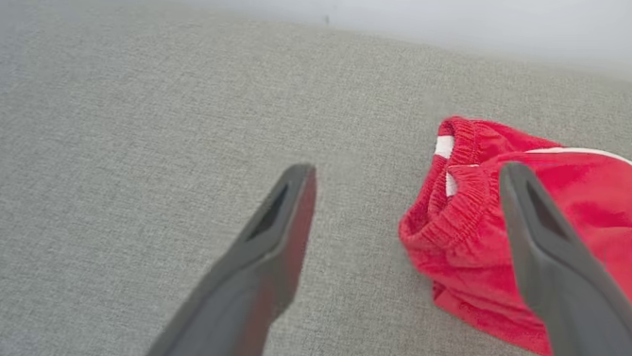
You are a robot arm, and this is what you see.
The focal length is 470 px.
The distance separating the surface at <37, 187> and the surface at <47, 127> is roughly 5.0 cm.
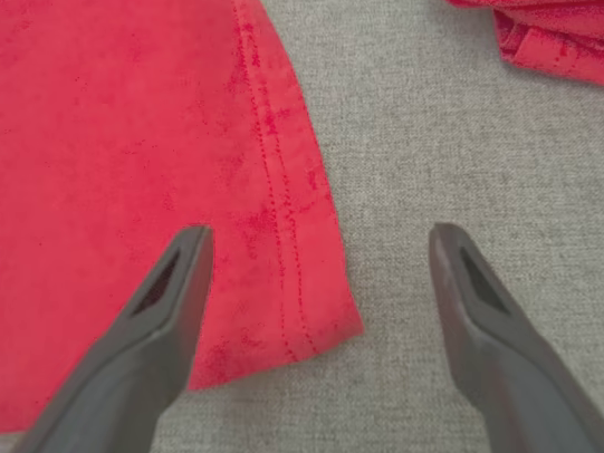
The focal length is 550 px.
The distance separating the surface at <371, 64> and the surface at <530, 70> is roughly 5.3 cm.
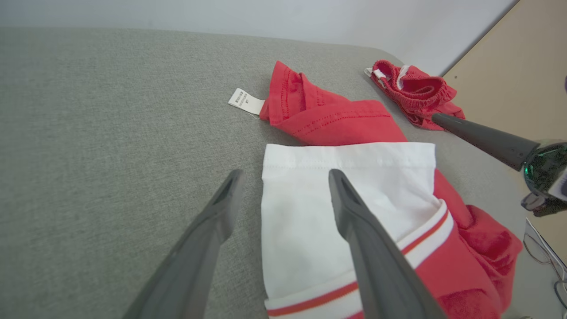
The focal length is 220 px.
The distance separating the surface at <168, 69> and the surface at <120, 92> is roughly 5.4 cm.
